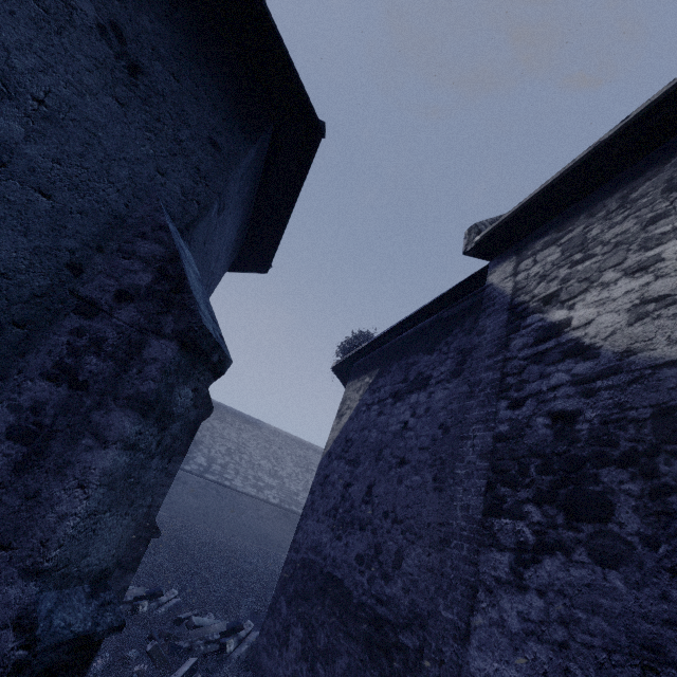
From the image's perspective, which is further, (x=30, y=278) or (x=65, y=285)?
(x=65, y=285)

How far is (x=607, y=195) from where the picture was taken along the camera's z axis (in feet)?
10.9

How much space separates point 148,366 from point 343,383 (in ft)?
29.6

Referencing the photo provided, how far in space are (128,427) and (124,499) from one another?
0.50 m

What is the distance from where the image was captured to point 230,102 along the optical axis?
12.7 ft

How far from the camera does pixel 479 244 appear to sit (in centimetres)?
452

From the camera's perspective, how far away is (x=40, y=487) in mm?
1989

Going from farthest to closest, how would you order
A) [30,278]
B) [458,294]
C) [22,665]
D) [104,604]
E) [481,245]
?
[458,294] > [481,245] > [30,278] > [104,604] > [22,665]

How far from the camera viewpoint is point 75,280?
268cm

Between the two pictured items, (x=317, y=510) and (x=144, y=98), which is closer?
(x=144, y=98)

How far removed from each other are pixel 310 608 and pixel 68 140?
725 cm

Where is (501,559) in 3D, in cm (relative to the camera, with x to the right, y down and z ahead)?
(122, 165, 254)

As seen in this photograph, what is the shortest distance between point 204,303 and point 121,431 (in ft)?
4.15

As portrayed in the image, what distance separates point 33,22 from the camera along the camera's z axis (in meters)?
2.42

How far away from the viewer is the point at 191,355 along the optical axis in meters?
2.59

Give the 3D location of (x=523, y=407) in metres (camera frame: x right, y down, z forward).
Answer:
(1.65, 0.62, 3.02)

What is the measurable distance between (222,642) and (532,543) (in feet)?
23.2

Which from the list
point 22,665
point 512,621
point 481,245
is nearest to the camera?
point 22,665

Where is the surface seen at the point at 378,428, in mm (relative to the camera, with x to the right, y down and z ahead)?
(798, 1819, 6809)

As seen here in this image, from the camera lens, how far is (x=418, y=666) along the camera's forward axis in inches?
142

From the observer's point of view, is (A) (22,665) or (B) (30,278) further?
(B) (30,278)

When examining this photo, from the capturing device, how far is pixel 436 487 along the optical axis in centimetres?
458

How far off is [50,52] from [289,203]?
3.27m
